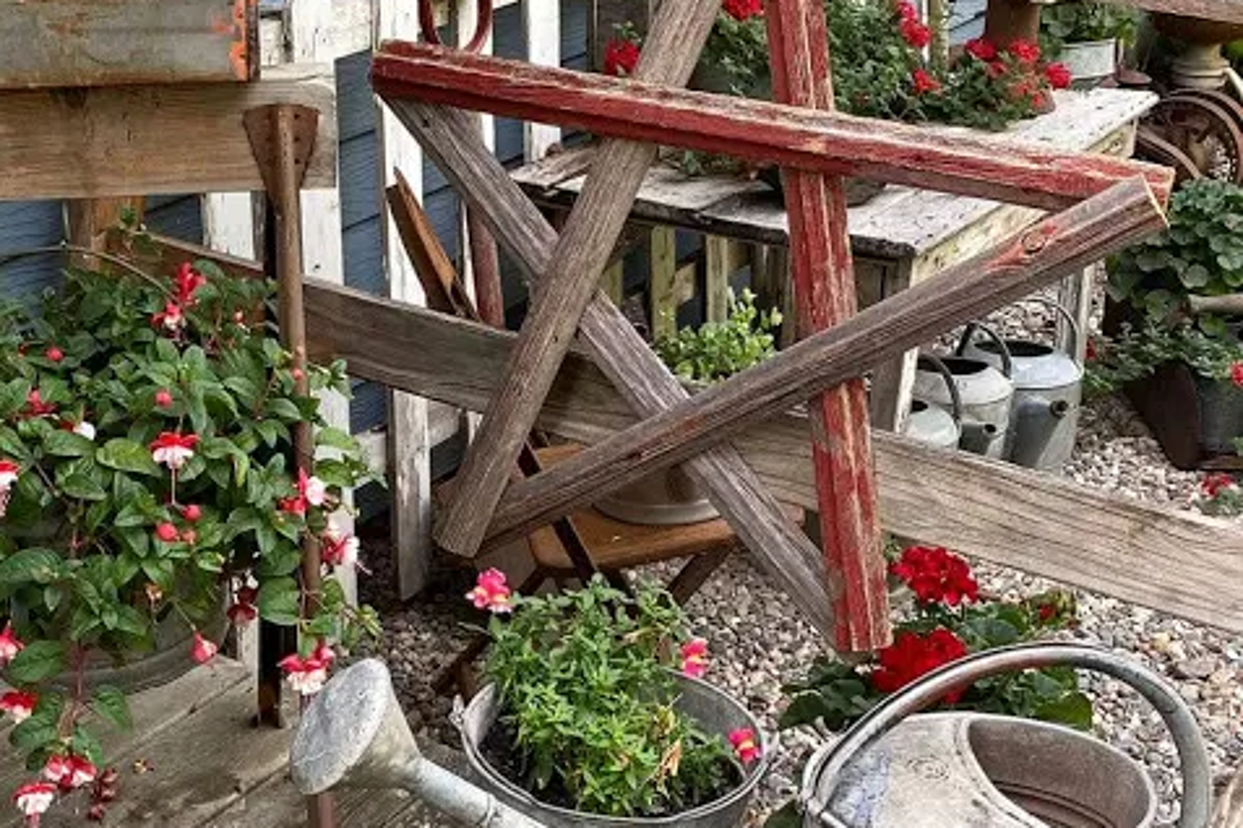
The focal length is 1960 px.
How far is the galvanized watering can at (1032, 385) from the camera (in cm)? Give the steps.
Endpoints: (1026, 338), (1026, 469)
Physical span ≈ 29.9 cm
Apparent span = 469 - 338 = 131 px
Distance = focal length * physical span / apparent span = 1960 * 29.9 / 131 = 447.4 cm
